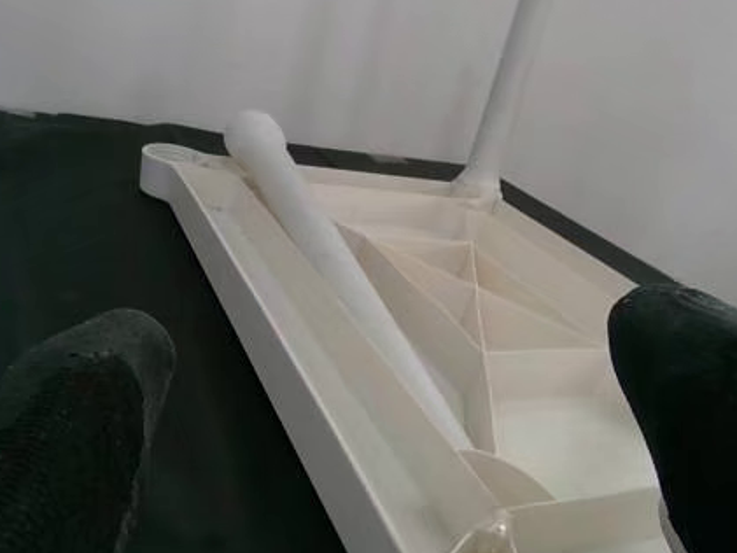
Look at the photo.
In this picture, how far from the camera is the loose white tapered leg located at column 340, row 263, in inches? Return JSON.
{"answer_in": 15.3}
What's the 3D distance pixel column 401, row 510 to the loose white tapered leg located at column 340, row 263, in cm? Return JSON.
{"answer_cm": 18.3}
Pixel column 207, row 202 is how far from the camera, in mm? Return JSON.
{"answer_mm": 432}
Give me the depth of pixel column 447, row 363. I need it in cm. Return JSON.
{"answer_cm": 36.4}
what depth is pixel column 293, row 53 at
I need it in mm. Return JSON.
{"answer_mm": 726}
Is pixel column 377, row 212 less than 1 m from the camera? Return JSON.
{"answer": true}
